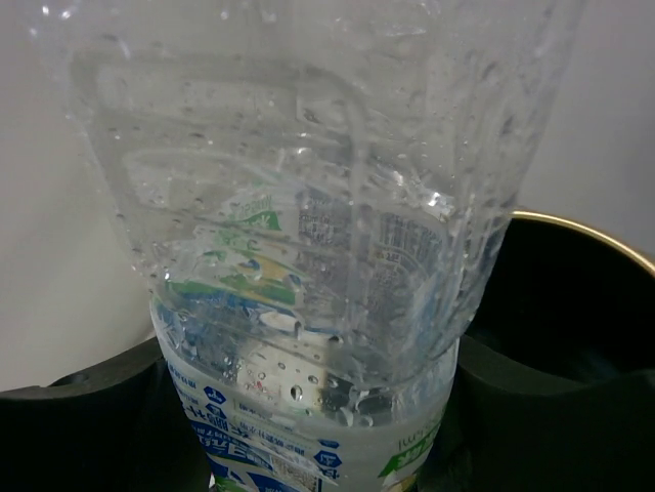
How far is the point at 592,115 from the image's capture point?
41.5cm

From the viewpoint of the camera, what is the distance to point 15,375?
2.265 feet

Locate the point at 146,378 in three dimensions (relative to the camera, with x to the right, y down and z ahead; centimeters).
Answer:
(-3.6, 2.6, 7.9)

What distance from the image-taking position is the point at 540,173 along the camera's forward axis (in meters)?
0.480

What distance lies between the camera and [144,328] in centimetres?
80.9

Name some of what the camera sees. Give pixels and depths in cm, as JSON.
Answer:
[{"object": "bin", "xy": [583, 232], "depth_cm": 23.8}]

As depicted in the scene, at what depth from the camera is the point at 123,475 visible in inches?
2.72

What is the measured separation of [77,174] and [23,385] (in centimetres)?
40.7

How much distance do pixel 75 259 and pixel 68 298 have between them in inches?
3.03

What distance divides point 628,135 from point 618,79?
0.057 metres

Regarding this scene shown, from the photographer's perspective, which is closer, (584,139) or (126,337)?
(584,139)

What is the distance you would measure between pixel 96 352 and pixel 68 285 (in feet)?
0.554

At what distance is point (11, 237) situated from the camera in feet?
1.905

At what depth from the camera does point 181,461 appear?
0.313ft

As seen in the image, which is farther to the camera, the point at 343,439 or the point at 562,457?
the point at 343,439

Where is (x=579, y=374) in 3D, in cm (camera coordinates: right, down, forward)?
(20.0, 10.0, 32.0)

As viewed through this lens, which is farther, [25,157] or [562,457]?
[25,157]

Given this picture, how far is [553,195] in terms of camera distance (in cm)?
47.4
